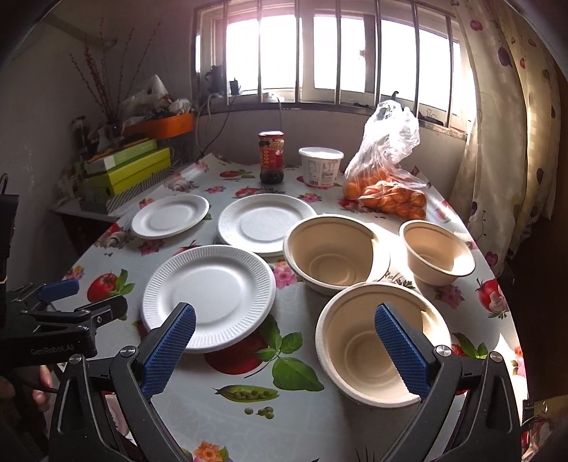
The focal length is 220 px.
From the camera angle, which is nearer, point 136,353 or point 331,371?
point 136,353

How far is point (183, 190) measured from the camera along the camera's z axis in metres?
0.549

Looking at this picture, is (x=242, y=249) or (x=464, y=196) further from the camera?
(x=464, y=196)

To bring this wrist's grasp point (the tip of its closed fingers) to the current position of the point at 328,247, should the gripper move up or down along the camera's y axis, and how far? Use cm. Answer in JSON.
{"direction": "up", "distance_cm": 2.8}

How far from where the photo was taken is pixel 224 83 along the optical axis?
670 mm

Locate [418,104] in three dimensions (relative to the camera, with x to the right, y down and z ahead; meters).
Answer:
(0.467, -0.476, 0.539)

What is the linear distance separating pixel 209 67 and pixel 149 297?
0.930 metres

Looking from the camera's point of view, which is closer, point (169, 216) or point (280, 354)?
point (280, 354)

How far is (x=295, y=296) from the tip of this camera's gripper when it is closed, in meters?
0.136

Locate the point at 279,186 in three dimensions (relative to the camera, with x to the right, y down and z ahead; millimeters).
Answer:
(-10, -143, 556)

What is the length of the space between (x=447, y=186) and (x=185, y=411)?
93.7cm

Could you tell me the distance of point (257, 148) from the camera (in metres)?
0.764

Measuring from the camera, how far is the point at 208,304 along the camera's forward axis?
0.248 meters

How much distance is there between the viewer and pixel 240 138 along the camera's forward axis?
29.92 inches

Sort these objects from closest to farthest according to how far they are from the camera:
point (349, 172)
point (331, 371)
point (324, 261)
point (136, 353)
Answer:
point (136, 353), point (331, 371), point (324, 261), point (349, 172)

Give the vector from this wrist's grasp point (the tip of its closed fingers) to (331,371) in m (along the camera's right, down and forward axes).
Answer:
(0.034, 0.060, 0.011)

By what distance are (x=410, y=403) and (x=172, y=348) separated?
0.532 feet

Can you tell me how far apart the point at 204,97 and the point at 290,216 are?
27.80 inches

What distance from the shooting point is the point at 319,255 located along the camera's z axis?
30.6 cm

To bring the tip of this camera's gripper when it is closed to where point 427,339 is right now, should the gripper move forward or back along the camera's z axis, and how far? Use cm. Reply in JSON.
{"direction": "back", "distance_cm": 5.9}

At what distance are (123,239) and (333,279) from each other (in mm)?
409

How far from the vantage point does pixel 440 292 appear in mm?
250

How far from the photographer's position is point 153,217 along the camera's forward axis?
415 millimetres

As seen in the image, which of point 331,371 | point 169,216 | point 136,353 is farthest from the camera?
point 169,216

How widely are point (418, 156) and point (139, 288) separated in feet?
2.813

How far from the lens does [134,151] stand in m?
0.544

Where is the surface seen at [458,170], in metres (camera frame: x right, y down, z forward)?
(0.624, -0.253, 0.561)
